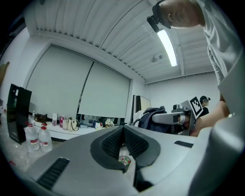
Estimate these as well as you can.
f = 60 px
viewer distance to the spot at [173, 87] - 2.14 m
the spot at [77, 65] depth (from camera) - 1.39 m
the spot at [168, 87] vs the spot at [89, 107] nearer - The spot at [89, 107]
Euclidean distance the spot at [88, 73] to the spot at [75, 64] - 0.51 m
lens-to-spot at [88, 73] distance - 1.62 m
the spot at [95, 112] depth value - 1.69 m
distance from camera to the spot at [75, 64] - 1.35 m
